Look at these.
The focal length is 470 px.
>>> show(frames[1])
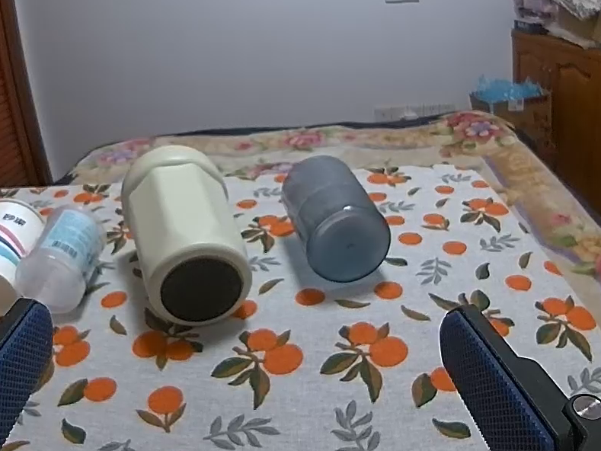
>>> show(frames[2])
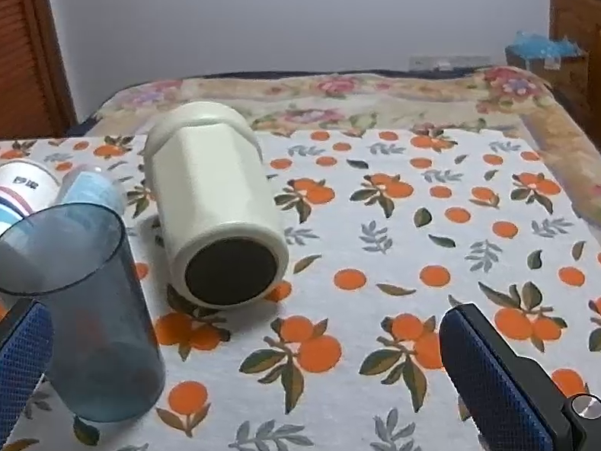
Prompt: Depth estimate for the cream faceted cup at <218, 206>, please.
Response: 25.9 cm

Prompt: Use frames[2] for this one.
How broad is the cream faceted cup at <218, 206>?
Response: 7.0 cm

